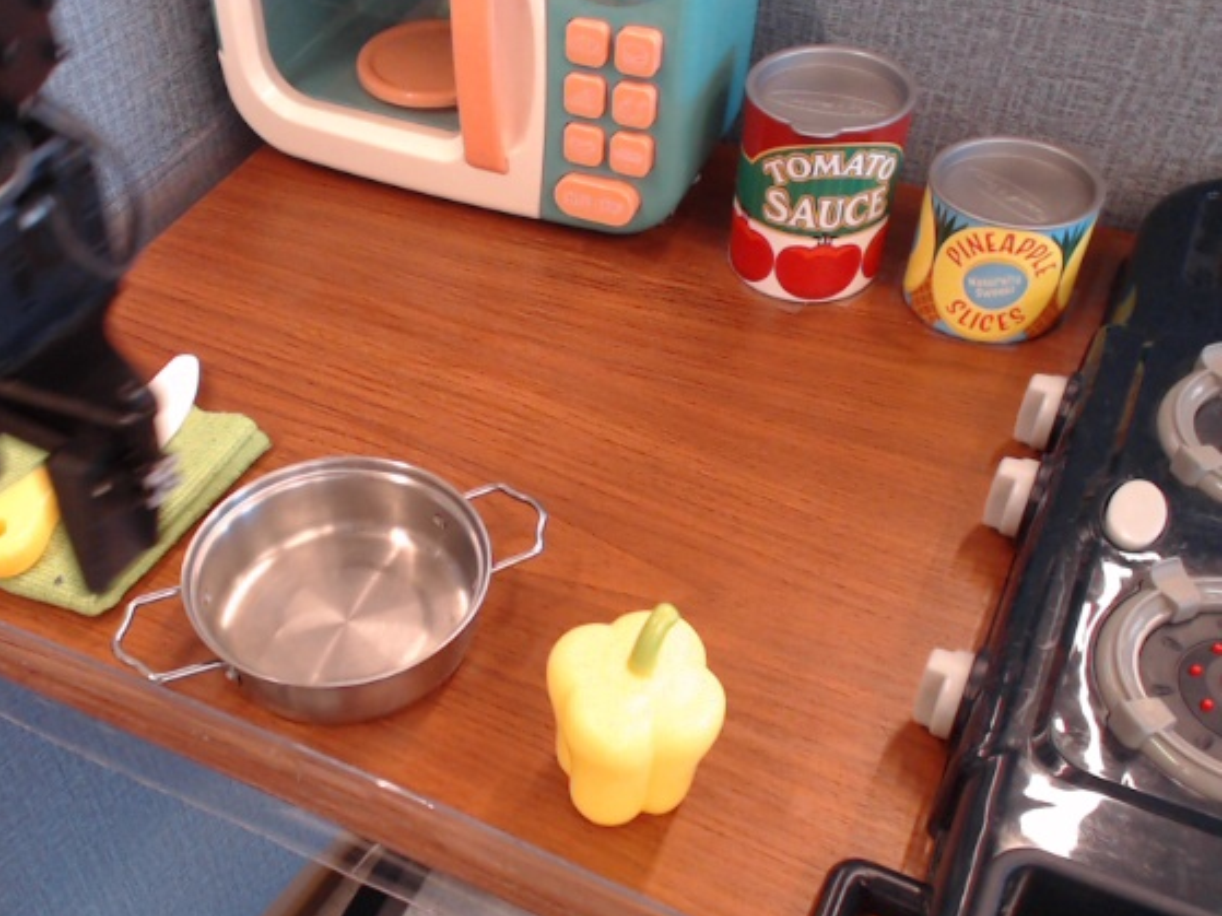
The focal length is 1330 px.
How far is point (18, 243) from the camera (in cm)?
29.9
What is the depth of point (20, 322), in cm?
30.8
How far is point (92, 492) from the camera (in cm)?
31.2
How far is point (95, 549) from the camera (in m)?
0.33
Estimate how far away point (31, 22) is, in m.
0.28
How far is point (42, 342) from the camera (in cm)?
31.3
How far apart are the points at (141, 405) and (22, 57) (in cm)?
7.7
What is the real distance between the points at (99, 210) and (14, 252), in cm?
2.7
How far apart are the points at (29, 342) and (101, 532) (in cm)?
4.8
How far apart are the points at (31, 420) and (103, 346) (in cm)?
2.8
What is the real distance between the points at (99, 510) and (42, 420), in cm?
2.7
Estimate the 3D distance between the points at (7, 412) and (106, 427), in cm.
3.4
